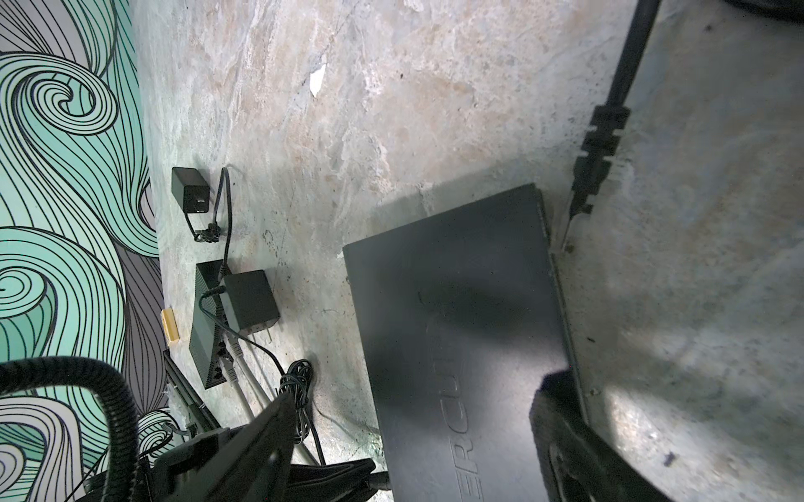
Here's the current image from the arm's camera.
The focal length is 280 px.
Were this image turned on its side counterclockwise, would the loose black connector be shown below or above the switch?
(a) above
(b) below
(a) above
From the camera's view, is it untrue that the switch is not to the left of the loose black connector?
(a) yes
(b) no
(a) yes
